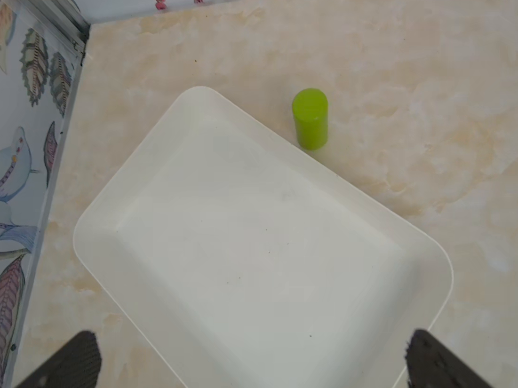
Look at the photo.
How much more must the gripper move forward for its fingers to be level with the white tray at pixel (x=279, y=286) in centimeters? Tell me briefly.
=> About 14.0 cm.
To center the small green cylinder at pixel (x=310, y=102) on the gripper's axis, what sideways and vertical motion is required in centimeters? Reply in plain English.
=> Needs 4.6 cm right and 1.7 cm up to point at the small green cylinder at pixel (x=310, y=102).
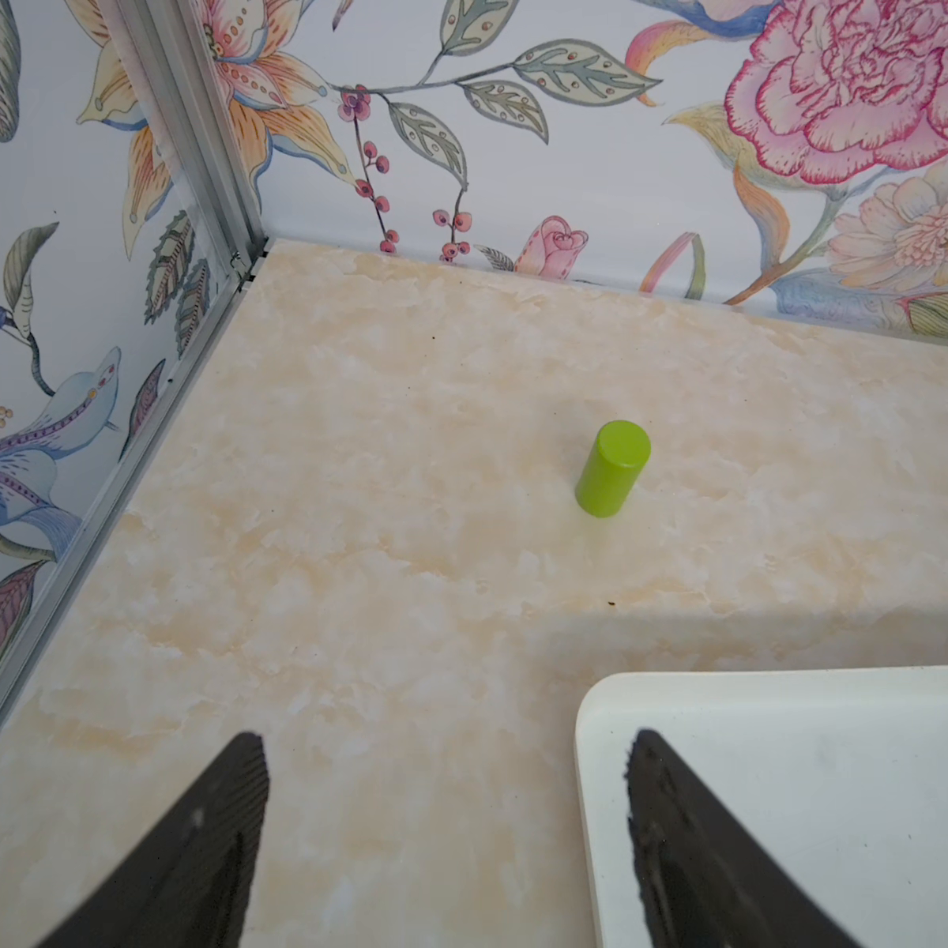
How much more must the gripper move forward for its fingers to be level with the white tray at pixel (x=938, y=791) in centimeters? Tell me briefly.
=> About 9.9 cm.
To center the white tray at pixel (x=938, y=791) on the gripper's axis, what sideways and vertical motion is required in centimeters? Reply in plain English.
=> Needs 23.7 cm right and 16.1 cm down to point at the white tray at pixel (x=938, y=791).
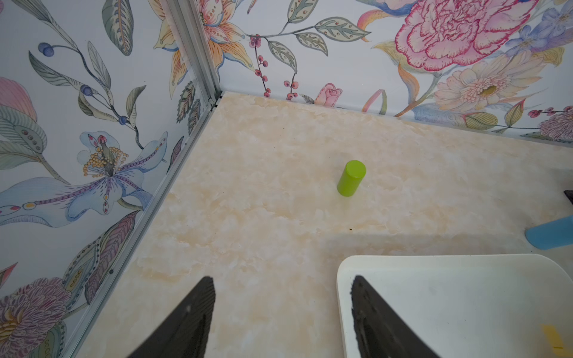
How much more must the gripper move forward for its fingers to be level with the small green cylinder at pixel (x=355, y=169) in centimeters? Tell me briefly.
=> About 19.7 cm.
To center the white rectangular plastic tray at pixel (x=476, y=305) on the gripper's axis, what sideways and vertical motion is required in centimeters? Reply in plain English.
=> Needs 24.1 cm right and 16.2 cm down to point at the white rectangular plastic tray at pixel (x=476, y=305).
